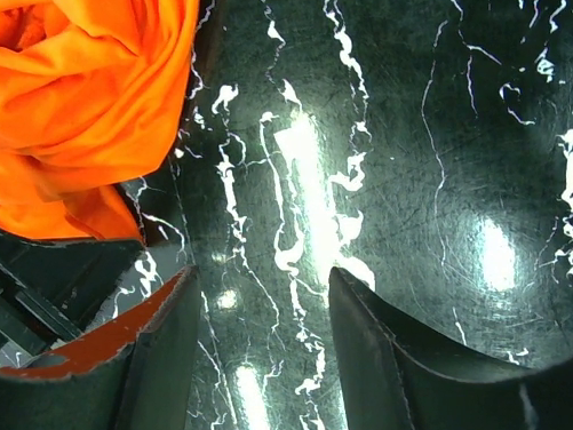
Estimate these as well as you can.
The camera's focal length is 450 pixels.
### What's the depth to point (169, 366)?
about 0.102 metres

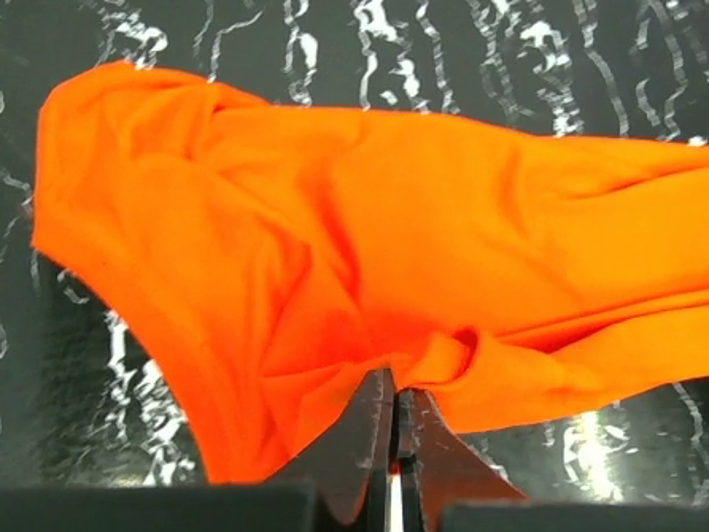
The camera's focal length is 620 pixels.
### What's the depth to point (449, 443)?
about 0.096 metres

